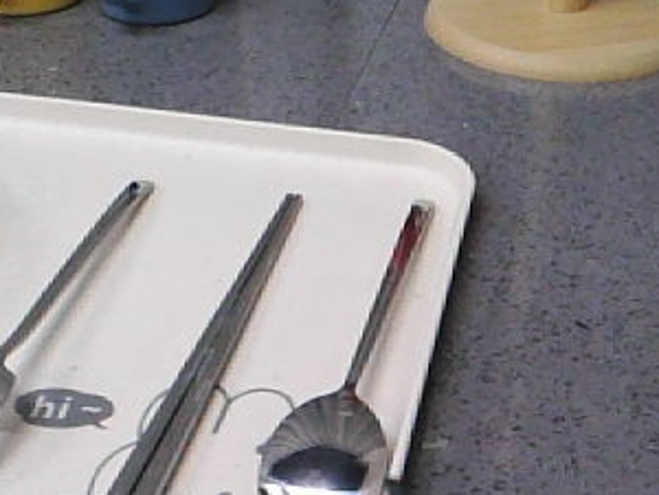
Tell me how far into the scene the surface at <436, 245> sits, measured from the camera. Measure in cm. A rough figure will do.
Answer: 42 centimeters
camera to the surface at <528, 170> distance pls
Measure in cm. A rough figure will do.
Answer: 48 centimeters
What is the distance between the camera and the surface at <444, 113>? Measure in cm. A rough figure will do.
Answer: 52 centimeters
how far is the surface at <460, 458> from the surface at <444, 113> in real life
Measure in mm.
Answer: 235 millimeters
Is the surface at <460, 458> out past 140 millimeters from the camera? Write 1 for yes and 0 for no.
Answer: 1
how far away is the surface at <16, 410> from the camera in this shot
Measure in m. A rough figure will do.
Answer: 0.35 meters
